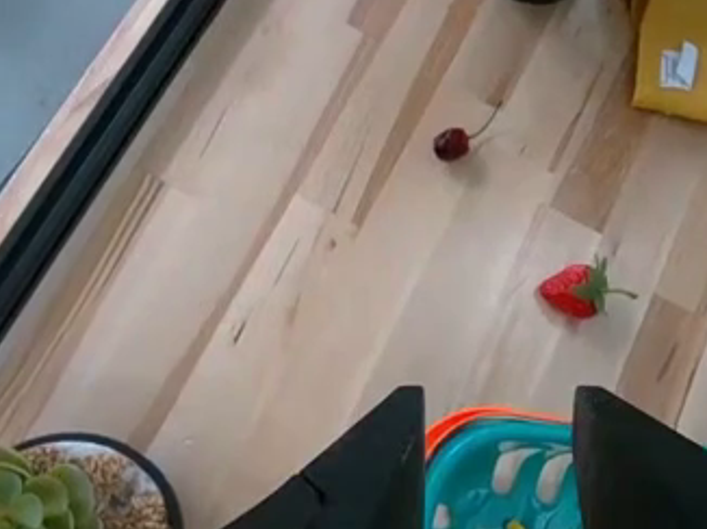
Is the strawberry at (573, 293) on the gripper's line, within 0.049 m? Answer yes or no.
No.

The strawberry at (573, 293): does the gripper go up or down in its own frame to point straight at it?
down

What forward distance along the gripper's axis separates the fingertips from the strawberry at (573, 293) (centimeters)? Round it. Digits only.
28

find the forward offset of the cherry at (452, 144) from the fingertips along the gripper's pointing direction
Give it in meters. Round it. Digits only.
0.33

